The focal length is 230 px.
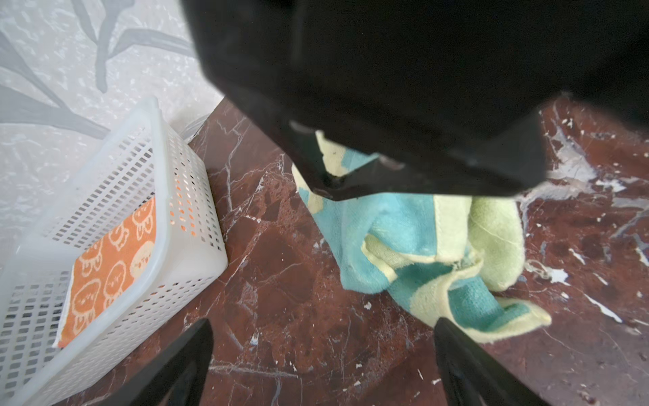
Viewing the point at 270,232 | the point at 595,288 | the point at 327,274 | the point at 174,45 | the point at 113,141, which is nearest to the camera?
the point at 595,288

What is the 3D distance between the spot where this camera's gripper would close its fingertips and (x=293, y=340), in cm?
14.0

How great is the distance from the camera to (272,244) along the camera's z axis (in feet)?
0.855

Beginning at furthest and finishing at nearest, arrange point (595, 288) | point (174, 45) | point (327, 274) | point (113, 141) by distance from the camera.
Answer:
point (174, 45)
point (113, 141)
point (327, 274)
point (595, 288)

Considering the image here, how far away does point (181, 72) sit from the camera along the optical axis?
1.312 feet

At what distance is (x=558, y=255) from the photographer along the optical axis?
0.150m

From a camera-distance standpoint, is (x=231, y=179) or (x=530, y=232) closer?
(x=530, y=232)

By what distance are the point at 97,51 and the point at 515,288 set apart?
55.5 centimetres

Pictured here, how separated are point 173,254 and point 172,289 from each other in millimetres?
50

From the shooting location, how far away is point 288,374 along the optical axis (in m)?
0.204

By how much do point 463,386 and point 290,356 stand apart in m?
0.169

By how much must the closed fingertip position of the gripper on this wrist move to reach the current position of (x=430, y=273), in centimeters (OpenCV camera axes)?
(6.9, -0.8, 5.1)

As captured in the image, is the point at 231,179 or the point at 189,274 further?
the point at 231,179

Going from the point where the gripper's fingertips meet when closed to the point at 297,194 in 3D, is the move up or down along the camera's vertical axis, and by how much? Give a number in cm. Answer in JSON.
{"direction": "up", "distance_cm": 5.9}

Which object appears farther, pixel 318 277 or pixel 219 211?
pixel 219 211

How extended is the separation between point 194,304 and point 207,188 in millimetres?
143

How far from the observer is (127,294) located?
0.572 ft

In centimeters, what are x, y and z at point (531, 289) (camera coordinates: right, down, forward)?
(13.7, 5.4, 15.0)

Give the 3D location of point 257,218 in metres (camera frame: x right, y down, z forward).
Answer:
(-0.083, 0.020, 0.285)

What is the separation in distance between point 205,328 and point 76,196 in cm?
41.7

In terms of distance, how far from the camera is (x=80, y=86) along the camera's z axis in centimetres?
34.0

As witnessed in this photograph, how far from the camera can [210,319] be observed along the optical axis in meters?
0.266

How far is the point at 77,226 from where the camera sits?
370 millimetres

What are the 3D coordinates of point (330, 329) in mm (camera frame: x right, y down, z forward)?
(6, 105, 201)

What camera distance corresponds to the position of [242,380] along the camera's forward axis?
0.731 feet

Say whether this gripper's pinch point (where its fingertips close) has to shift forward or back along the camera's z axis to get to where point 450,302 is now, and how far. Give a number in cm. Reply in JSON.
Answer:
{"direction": "forward", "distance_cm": 4.5}

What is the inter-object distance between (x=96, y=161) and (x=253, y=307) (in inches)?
12.15
